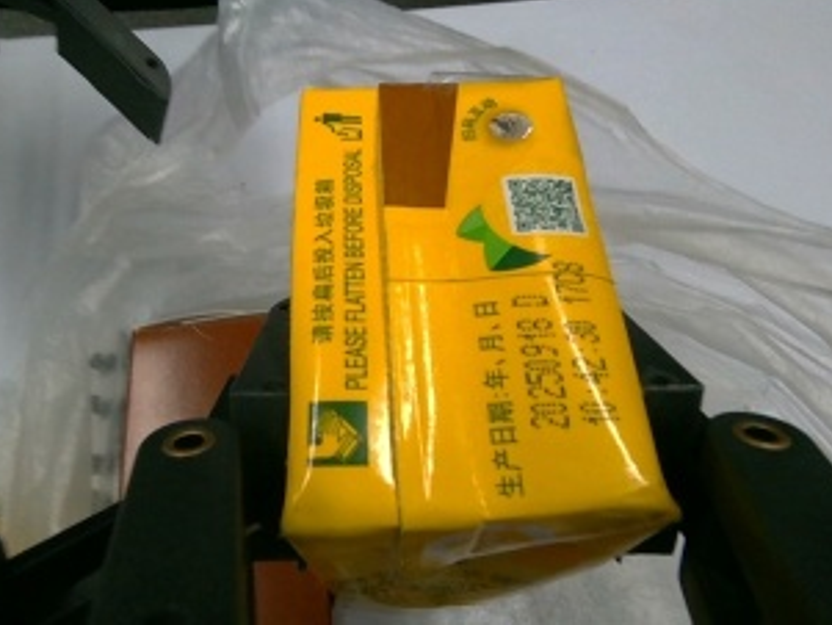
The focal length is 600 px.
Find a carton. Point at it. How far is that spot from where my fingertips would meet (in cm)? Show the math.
Where the fingertips would meet: pixel (436, 328), depth ≈ 11.2 cm
Carton: pixel (468, 336), depth ≈ 6.3 cm
Ahead = object depth - fingertip depth = 6.3 - 11.2 = -4.9 cm
Right of the fingertips ≈ 0.0 cm
Down from the fingertips ≈ -0.2 cm
Distance = √(ahead² + right² + down²) = √((-4.9)² + 0.0² + (-0.2)²) = 4.9 cm
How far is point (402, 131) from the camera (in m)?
0.074
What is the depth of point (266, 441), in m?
0.070
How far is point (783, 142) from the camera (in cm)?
28.3
